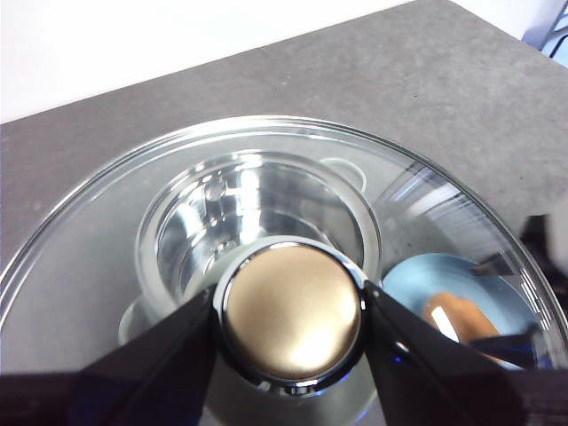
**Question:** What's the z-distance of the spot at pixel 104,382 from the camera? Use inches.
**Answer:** 2.7

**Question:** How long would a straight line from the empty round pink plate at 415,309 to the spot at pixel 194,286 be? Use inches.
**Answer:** No empty round pink plate in this image

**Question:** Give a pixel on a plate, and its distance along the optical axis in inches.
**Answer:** 417,280, 20.6 inches

